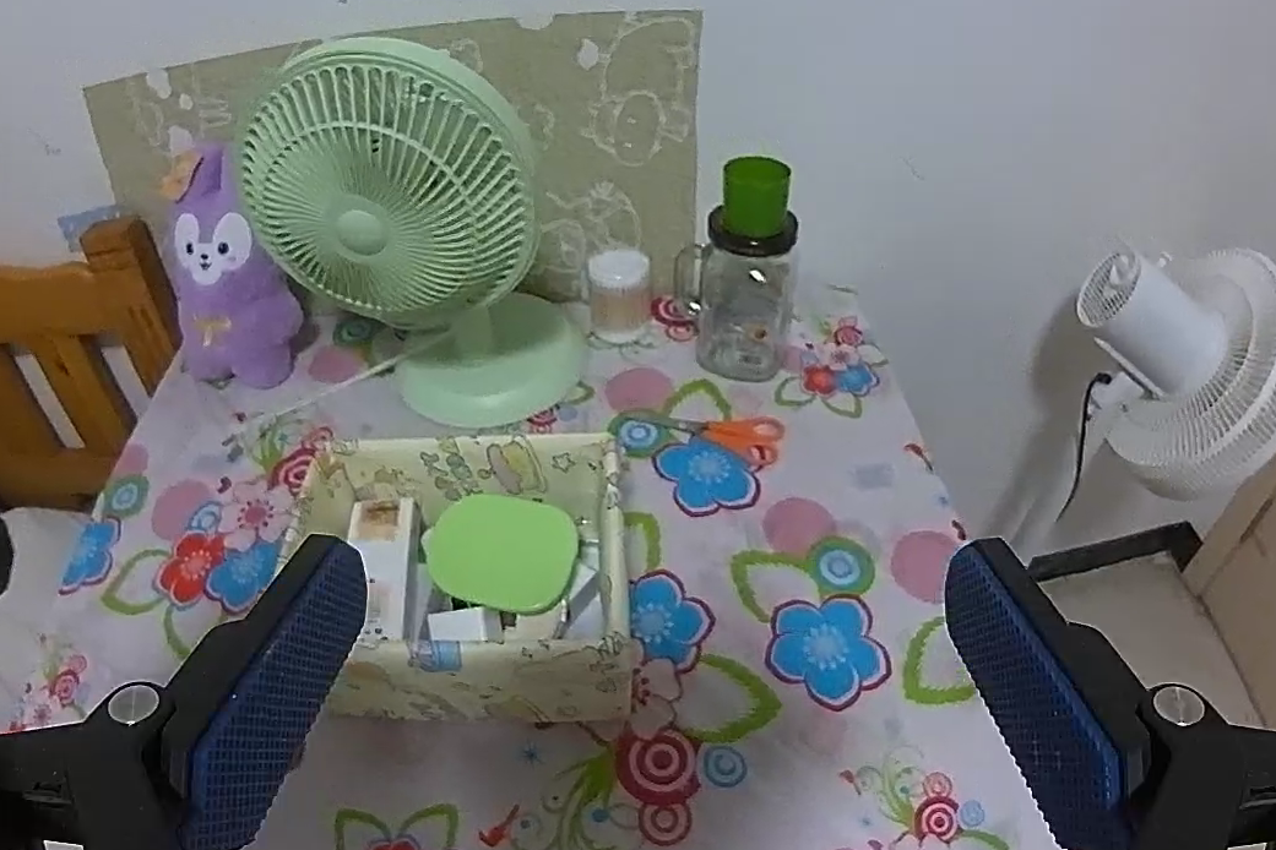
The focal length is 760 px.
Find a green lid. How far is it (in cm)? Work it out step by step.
Location: (751, 179)
Opposite edges: (754, 236), (758, 156)
Apparent size = √((758 - 754)² + (236 - 156)²) = 80 px
Physical size ≈ 6.3 cm
Distance = focal length · physical size / apparent size = 760 · 6.3 / 80 = 59.9 cm
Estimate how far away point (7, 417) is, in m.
0.74
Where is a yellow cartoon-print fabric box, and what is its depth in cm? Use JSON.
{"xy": [539, 682], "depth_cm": 36.3}
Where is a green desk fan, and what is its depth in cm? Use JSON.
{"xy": [384, 168], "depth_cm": 41.6}
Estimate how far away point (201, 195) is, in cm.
59.1
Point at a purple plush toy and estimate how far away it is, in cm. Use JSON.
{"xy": [240, 317], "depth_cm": 60.6}
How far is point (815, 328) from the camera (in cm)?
71.0
